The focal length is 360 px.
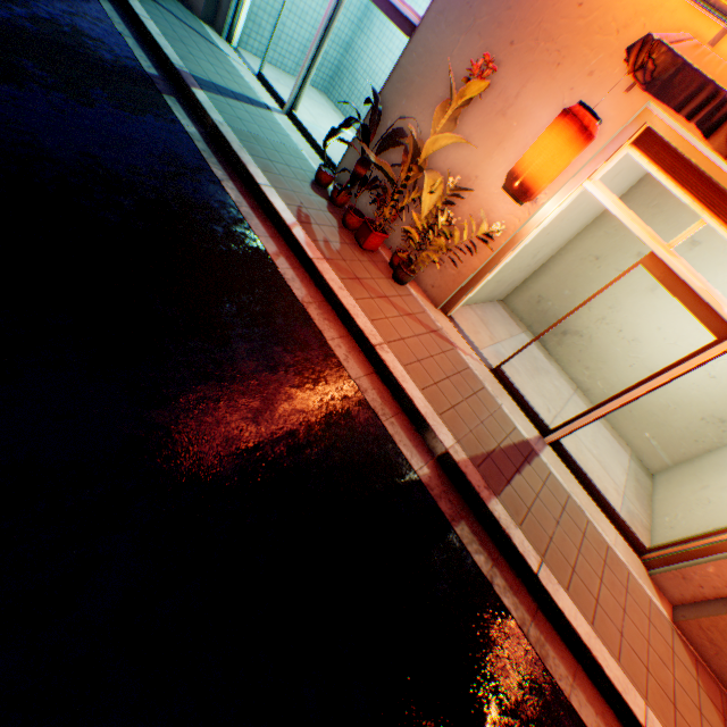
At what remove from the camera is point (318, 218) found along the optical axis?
527 cm

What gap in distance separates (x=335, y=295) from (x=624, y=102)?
3751mm

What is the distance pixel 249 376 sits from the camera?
3.16 m

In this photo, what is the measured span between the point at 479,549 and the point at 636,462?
206 inches

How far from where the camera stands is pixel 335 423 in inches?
134

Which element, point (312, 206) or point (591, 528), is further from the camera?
point (312, 206)

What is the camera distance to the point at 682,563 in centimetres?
440

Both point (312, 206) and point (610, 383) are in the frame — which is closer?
point (312, 206)

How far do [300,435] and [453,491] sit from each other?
5.77 ft

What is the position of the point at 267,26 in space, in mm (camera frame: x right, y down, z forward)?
(-2106, -7391, 7977)

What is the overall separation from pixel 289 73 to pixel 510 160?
24.1ft

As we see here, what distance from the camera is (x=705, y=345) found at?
400cm

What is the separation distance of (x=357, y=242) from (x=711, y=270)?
19.0 ft

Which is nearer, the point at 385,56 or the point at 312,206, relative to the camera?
the point at 312,206

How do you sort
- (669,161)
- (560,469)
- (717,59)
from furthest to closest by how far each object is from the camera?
(560,469)
(669,161)
(717,59)

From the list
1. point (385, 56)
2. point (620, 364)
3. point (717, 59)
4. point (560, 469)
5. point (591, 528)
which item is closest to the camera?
point (717, 59)

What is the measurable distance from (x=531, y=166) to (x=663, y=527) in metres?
5.32

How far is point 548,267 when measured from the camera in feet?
24.3

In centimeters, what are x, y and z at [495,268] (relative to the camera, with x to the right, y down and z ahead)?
(190, -136, 521)

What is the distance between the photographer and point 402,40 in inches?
331

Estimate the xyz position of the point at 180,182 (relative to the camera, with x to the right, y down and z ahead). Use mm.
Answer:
(-2141, -2114, 4242)

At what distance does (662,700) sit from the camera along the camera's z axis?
3.40 meters

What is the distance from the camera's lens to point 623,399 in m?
4.50
